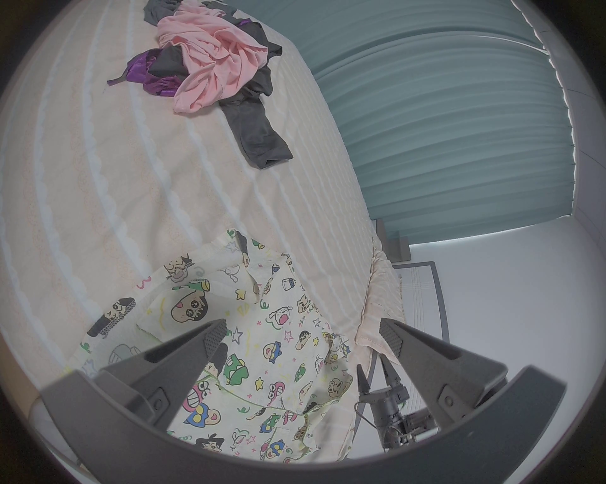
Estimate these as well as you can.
**Question:** Between the point at 168,203 and the point at 314,356, which is at greater depth?
**Answer:** The point at 314,356.

**Question:** Report the depth value at the point at 165,136.
**Answer:** 0.164 metres.

**Question:** Farther one, the point at 377,190 or the point at 348,128?
**Answer:** The point at 377,190.

**Question:** Depth to the point at 448,203, please.
**Answer:** 1.124 metres.

**Question:** Compute the norm of the vector from the point at 314,167 to the point at 377,190.
**Answer:** 1.066 metres.

